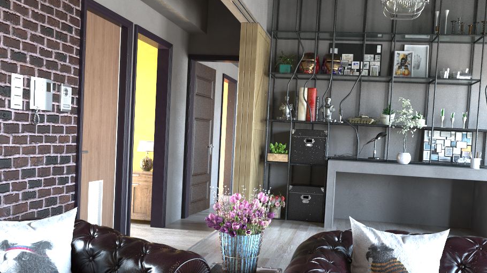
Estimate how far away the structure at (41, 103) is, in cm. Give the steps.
Opposite edges: (39, 77), (37, 123)
Real span ≈ 37.5 cm
Span in pixels = sqrt((39 - 37)^2 + (123 - 77)^2) = 46 px
Focal length ≈ 470 px
Depth = focal length * real span / span in pixels = 470 * 37.5 / 46 = 383.2 cm
